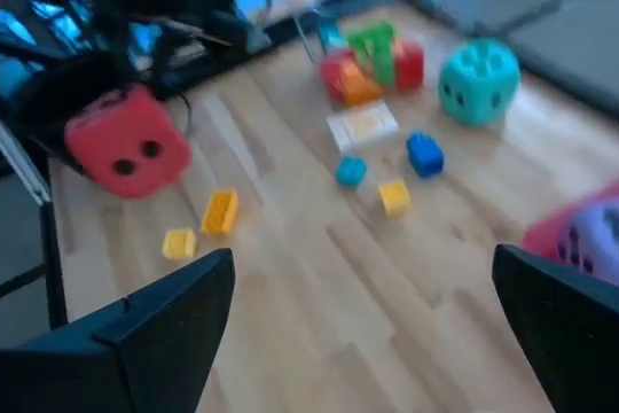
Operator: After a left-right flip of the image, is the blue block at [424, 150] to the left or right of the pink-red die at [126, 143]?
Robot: left
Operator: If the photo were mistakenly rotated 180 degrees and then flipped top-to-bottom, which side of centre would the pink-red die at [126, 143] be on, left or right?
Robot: right
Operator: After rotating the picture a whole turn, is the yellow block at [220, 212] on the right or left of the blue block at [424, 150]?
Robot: left
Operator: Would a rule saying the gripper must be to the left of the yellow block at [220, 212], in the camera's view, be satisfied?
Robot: no
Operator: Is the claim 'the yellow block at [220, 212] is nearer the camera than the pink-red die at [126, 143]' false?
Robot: yes
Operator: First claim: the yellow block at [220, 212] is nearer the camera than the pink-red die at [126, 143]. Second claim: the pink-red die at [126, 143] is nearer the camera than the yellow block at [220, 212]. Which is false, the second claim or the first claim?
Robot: the first claim
